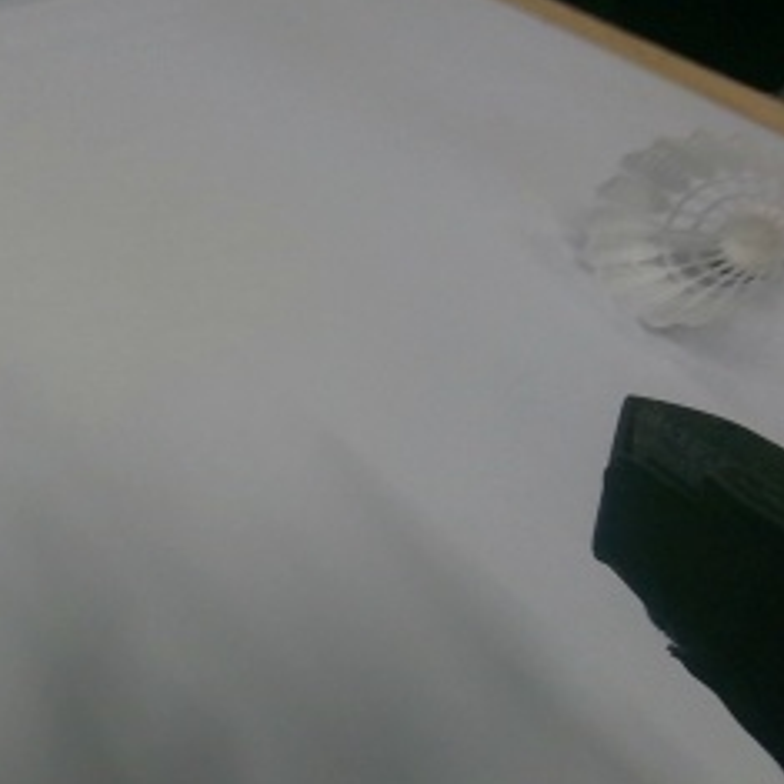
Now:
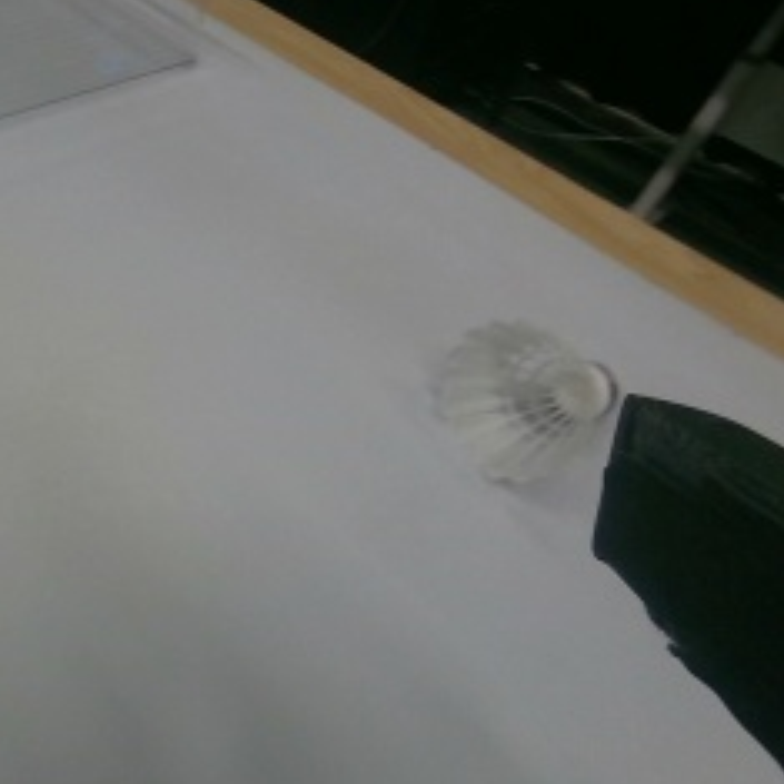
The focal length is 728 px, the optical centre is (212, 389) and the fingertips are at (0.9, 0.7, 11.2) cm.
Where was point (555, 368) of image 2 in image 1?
[725, 211]
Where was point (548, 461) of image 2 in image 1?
[718, 312]
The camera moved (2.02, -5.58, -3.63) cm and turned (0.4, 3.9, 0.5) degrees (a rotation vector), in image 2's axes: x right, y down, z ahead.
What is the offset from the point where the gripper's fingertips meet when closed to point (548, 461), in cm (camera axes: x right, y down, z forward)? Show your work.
In image 1: (718, 312)
Lens distortion: small
Without the rotation = (718, 312) rotated by (-0.4, -3.9, -0.5) degrees = (647, 316)
Shift in y = 316 - 461 = -145 px
Pixels from centre = 316 - 389 = -73 px
Depth = (focal length × move down - pixels from centre × move ahead) / shift = (728 × (-5.58) - (-73) × (-3.63)) / (-145) = (-4062.24 - 264.99) / (-145) = -4327.23 / (-145) = 29.8 cm
Right of the camera = (x - centre x) × depth / focal length = (548 - 212) × 29.8 / 728 = 13.8 cm
Down from the camera = (y - centre y) × depth / focal length = (461 - 389) × 29.8 / 728 = 2.9 cm
Offset = (right, down, depth) - fingertips = (13.8, 2.9, 29.8) - (0.9, 0.7, 11.2) = (12.9, 2.2, 18.6) cm
Between the fingers? no
